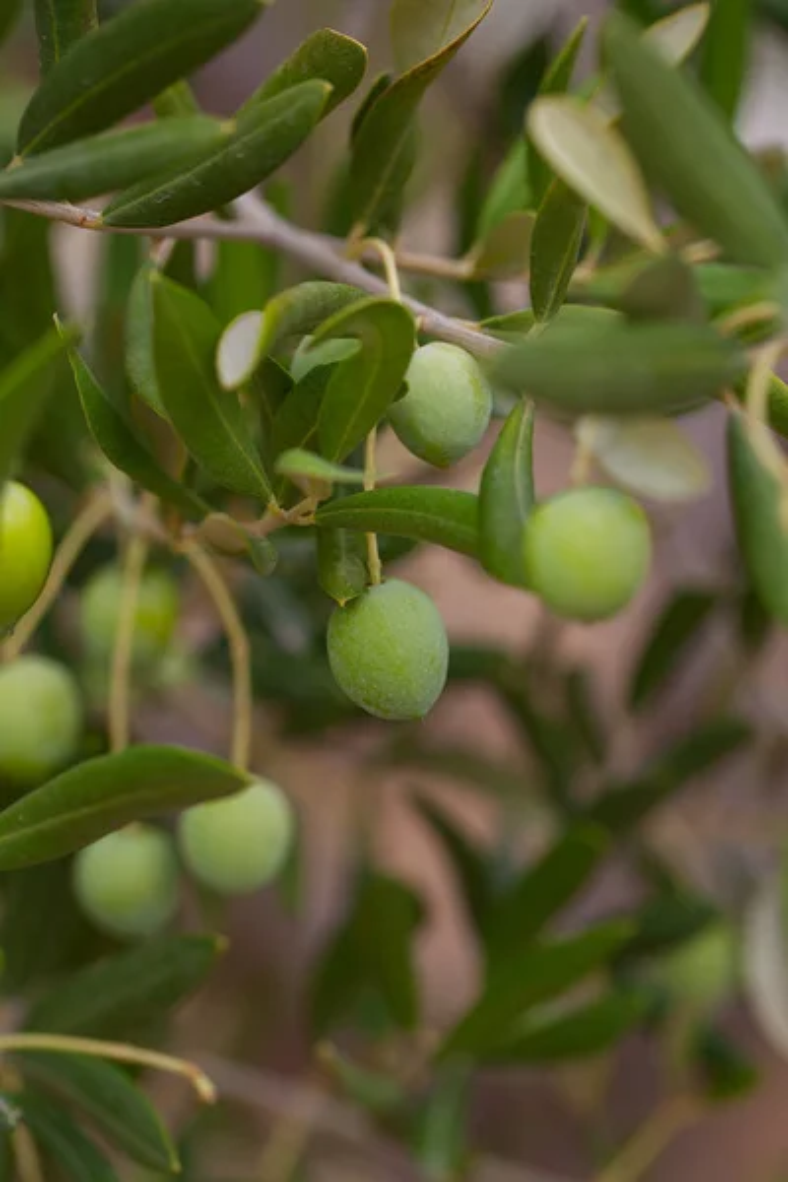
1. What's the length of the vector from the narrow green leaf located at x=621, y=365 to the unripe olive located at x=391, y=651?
6.3 centimetres
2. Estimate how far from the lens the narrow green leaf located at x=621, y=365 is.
22.5 centimetres
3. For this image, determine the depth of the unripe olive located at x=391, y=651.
26.7 centimetres
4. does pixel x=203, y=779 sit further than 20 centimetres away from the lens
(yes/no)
Yes
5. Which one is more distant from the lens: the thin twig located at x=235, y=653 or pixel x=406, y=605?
The thin twig located at x=235, y=653
